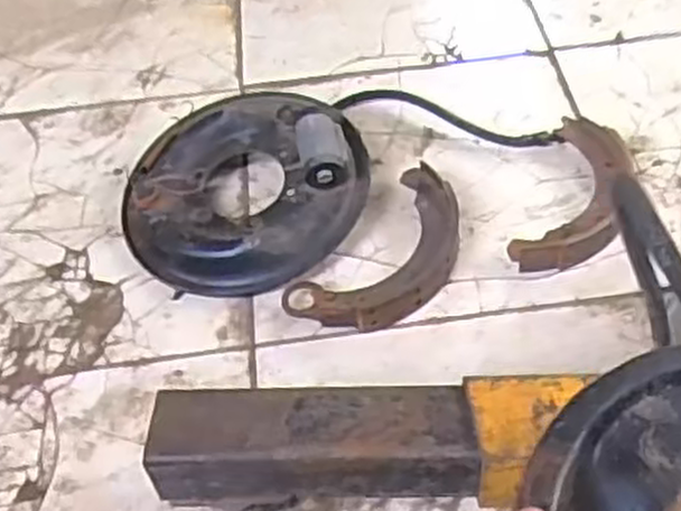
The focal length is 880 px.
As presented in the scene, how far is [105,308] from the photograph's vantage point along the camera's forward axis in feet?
2.998

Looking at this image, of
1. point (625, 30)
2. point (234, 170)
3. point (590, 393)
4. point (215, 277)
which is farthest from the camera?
point (625, 30)

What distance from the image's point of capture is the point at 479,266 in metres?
0.900

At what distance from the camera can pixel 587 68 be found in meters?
1.088

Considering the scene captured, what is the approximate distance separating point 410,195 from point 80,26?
54.4cm

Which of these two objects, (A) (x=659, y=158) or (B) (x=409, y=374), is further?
(A) (x=659, y=158)

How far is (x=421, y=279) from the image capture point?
34.26 inches

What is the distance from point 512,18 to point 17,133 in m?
0.645

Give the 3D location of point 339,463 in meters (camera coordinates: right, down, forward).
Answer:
(0.000, 0.143, 0.605)

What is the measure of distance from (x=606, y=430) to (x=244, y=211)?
0.619 metres

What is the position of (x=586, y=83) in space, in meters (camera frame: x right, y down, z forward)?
(0.301, -0.211, 1.069)

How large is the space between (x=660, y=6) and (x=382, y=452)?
32.42 inches

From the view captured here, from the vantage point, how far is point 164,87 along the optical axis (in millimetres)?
1110

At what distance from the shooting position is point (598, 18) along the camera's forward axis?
115.1 cm

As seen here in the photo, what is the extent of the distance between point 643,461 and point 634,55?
2.616ft

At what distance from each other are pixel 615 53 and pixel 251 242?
54.4cm

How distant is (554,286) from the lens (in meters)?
0.879

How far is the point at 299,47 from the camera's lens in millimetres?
1151

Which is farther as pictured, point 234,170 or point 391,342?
point 234,170

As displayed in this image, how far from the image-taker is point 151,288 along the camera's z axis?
36.18 inches

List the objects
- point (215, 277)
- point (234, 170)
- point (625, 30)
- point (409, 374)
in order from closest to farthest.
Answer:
point (409, 374) → point (215, 277) → point (234, 170) → point (625, 30)

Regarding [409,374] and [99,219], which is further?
[99,219]

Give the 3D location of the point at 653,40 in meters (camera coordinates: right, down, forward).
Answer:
(0.400, -0.274, 1.112)
